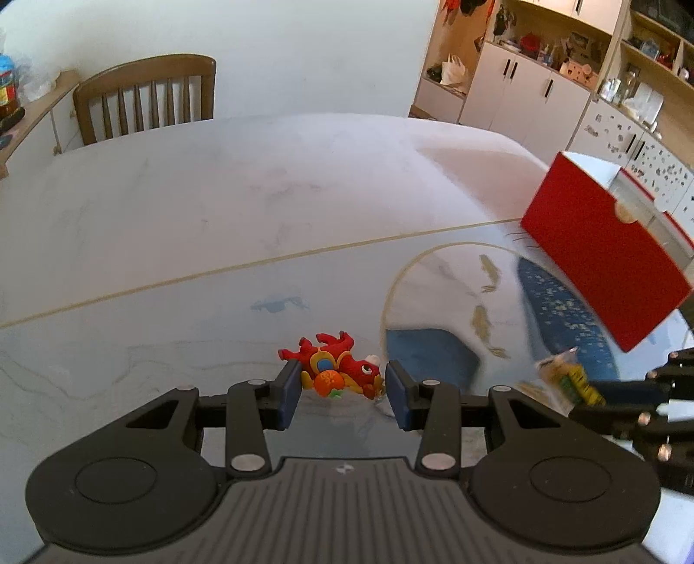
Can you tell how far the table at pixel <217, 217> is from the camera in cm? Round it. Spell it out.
twenty-six centimetres
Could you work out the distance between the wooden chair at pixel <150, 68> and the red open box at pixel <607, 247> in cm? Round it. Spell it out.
one hundred five centimetres
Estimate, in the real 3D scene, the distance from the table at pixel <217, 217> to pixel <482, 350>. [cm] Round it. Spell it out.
twenty-four centimetres
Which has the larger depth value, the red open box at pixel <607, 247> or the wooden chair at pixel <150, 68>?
the wooden chair
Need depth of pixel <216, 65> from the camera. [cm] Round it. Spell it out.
seventy centimetres
